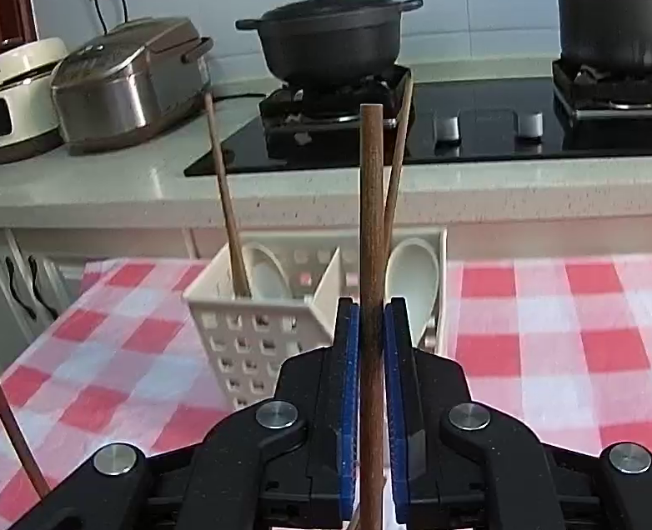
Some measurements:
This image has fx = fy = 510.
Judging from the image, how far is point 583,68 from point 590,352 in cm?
43.8
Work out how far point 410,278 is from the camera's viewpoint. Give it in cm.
32.7
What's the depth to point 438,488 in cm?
7.2
